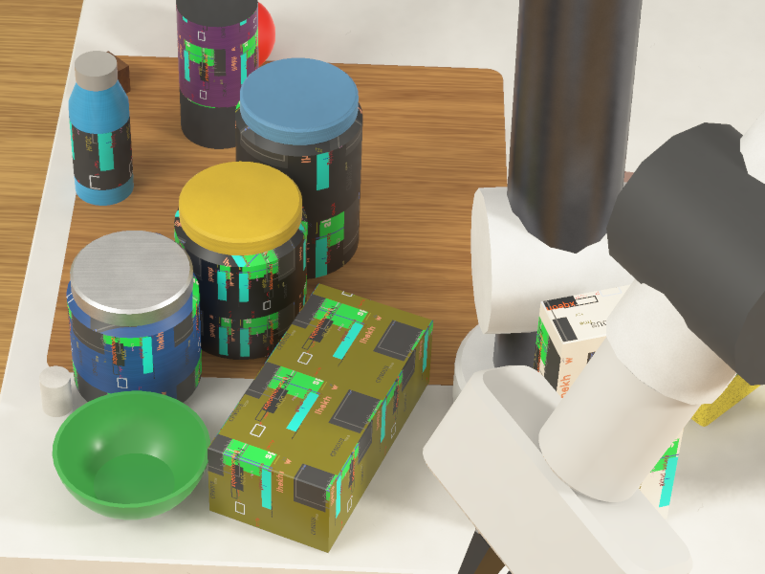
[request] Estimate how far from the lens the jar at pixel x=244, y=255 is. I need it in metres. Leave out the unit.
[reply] 1.44
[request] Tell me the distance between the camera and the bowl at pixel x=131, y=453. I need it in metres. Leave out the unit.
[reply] 1.44
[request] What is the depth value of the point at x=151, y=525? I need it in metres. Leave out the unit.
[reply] 1.40
